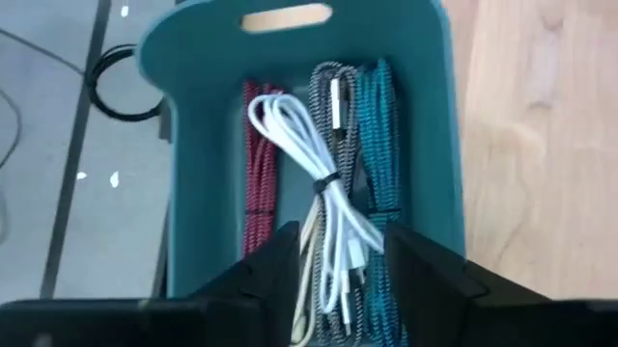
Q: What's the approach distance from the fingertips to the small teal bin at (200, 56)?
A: about 8.4 centimeters
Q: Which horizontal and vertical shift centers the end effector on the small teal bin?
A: 7.1 centimeters left / 5.9 centimeters up
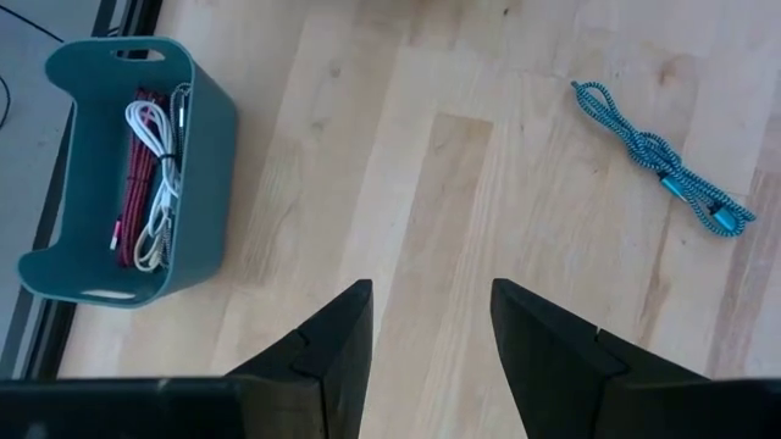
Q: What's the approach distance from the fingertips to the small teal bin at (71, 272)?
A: about 19.4 centimeters
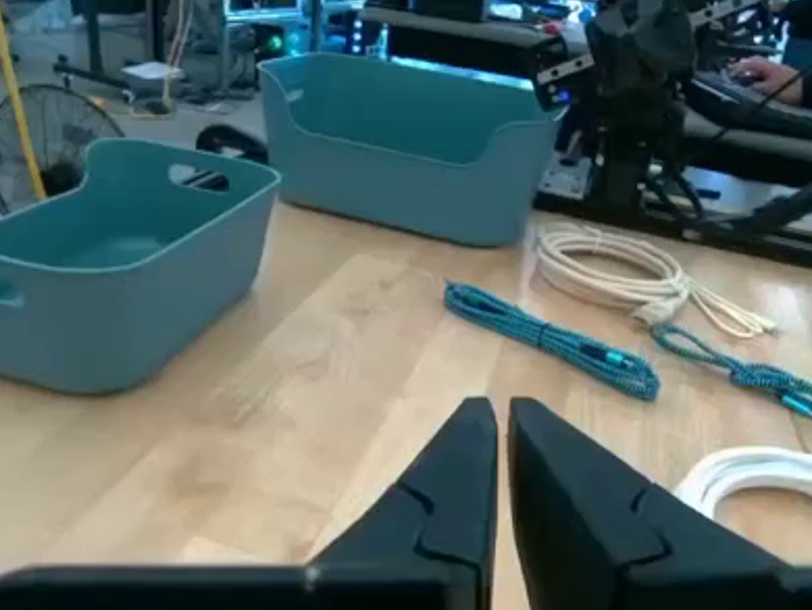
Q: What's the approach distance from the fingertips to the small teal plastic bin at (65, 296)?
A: about 19.3 centimeters
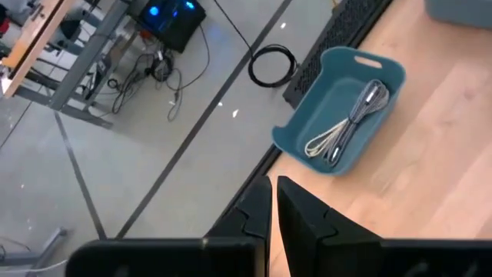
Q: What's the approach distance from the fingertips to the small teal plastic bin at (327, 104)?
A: about 38.0 centimeters
